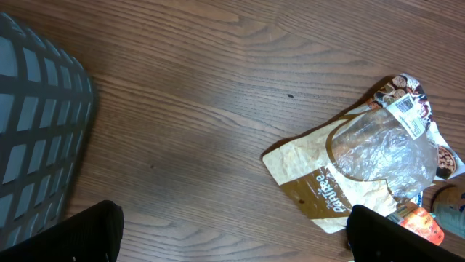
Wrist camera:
(1) Compute the lateral displacement of the grey basket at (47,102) from the center of the fingertips. (in mm)
Solution: Left by 146mm
(2) How far past the fingertips, in the pointing direction, is the grey basket in mm?
Solution: ~104mm
(3) Give the up/down error between the gripper's forward axis and the grey basket, measured in the wrist camera view. (in mm)
Solution: Up by 12mm
